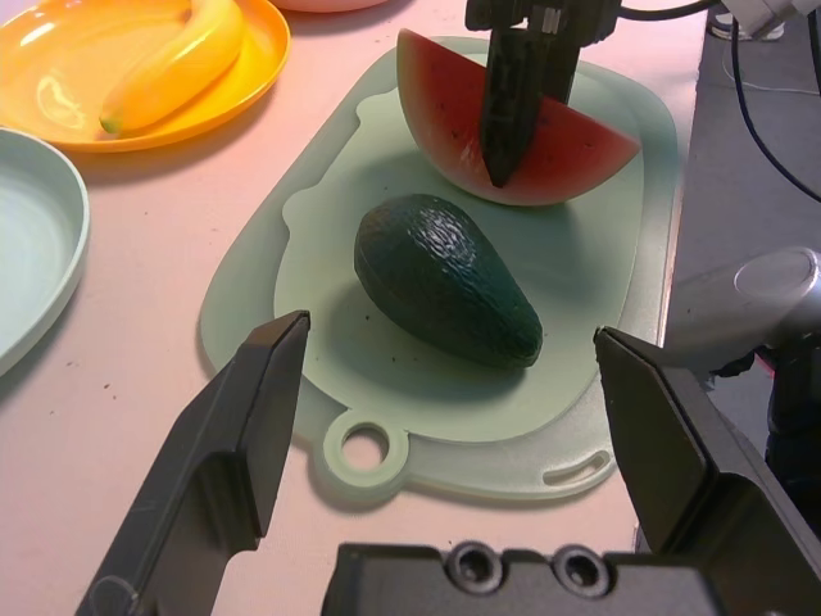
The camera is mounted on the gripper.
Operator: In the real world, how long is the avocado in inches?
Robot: 3.1 inches
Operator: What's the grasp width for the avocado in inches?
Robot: 1.8 inches
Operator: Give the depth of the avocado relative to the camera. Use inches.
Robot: 7.0 inches
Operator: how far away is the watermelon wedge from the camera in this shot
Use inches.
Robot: 9.0 inches
